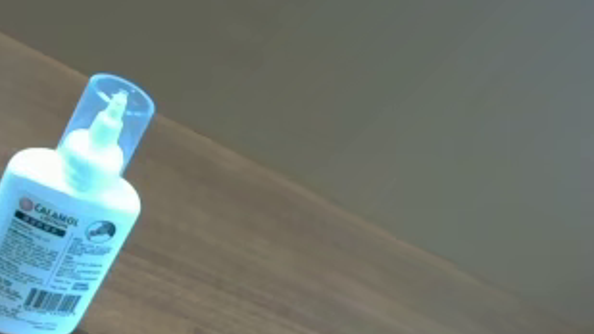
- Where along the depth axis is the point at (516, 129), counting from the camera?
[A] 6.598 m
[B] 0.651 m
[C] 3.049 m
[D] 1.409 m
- [B] 0.651 m
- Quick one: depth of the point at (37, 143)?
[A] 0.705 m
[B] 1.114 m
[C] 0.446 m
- [C] 0.446 m
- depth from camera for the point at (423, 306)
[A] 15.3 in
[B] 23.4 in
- [B] 23.4 in
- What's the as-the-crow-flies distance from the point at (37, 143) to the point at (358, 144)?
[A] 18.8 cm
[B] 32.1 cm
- [B] 32.1 cm
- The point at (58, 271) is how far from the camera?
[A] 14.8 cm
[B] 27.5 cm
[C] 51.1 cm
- [B] 27.5 cm
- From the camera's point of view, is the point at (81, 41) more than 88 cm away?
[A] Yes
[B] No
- [B] No
